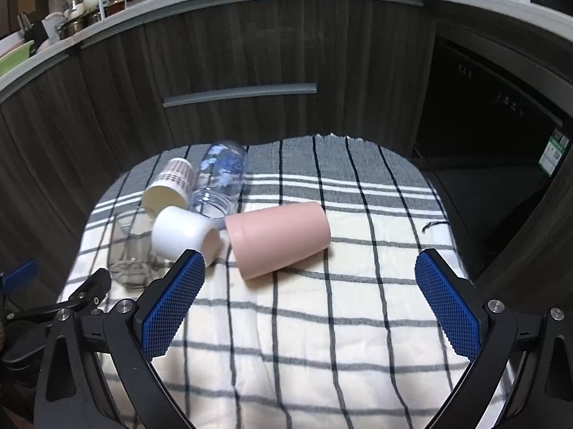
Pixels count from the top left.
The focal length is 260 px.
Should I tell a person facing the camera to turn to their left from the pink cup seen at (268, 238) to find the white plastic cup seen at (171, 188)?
No.

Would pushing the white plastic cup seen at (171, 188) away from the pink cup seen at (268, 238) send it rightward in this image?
No.

